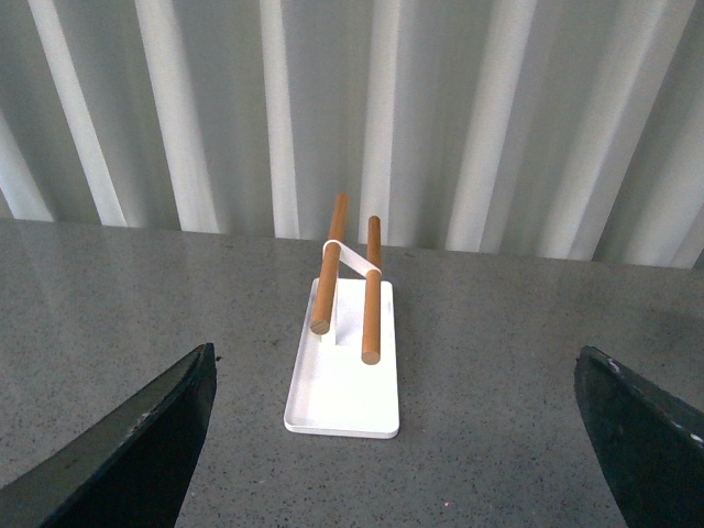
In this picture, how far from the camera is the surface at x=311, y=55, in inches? 22.4 inches.
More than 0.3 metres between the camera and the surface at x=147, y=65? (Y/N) Y.
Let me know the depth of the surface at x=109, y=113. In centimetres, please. 64.4 centimetres.
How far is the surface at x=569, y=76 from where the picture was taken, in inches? 23.1 inches.
